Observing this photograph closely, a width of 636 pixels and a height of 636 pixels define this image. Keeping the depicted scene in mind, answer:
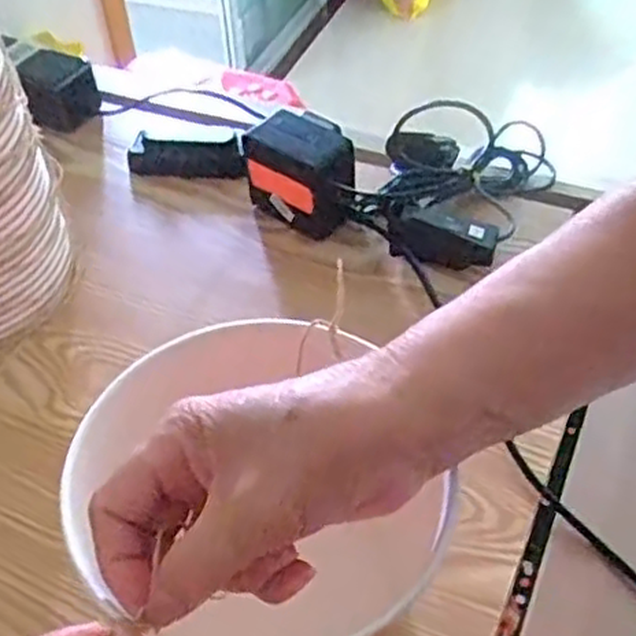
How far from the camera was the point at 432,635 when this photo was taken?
15.85 inches

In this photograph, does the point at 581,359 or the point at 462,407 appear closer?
the point at 462,407

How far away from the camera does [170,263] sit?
0.610 metres

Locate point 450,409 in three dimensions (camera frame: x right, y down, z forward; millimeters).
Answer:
(47, 33, 280)

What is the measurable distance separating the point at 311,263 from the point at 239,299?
70 mm

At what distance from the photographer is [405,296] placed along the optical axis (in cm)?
57.4

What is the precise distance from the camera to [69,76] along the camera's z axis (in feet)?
2.396

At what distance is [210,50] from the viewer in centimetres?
266.8

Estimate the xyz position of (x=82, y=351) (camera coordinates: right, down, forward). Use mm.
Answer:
(-168, 24, 548)

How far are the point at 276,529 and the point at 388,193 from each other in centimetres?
38.2

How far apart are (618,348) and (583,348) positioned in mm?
18

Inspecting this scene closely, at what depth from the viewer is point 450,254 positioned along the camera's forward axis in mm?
585

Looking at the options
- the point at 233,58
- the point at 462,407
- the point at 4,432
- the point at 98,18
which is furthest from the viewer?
the point at 233,58

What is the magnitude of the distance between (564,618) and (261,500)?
25.7 cm

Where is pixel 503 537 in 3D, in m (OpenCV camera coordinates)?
(0.104, 0.124, 0.442)

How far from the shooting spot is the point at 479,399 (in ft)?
0.940

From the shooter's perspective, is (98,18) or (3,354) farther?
(98,18)

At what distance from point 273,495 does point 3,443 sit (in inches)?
11.94

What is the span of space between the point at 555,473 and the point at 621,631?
91 mm

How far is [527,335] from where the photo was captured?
295mm

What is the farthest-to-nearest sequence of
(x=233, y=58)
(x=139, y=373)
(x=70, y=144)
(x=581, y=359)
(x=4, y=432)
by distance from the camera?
(x=233, y=58) > (x=70, y=144) > (x=4, y=432) > (x=139, y=373) > (x=581, y=359)

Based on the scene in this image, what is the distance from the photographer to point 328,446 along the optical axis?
10.35 inches

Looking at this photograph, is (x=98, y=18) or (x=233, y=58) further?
(x=233, y=58)
